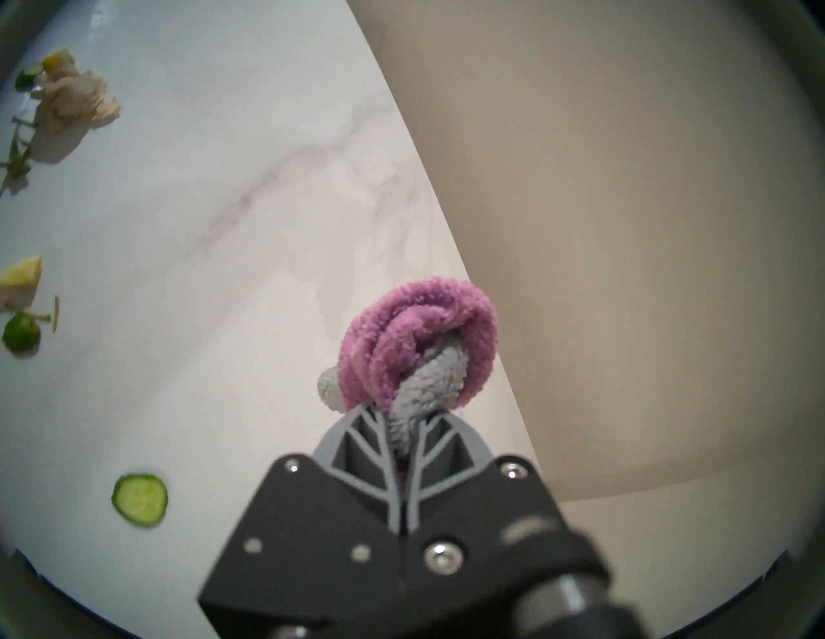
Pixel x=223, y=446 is 0 mm above the tabletop.
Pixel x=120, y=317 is 0 mm above the tabletop.
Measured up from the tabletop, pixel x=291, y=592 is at 170 mm.
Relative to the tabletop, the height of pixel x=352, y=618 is 180 mm.
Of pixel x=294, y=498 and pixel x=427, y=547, pixel x=294, y=498 is lower.
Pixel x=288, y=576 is 168 mm above the tabletop.
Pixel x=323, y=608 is 175 mm above the tabletop.
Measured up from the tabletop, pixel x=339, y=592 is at 176 mm.
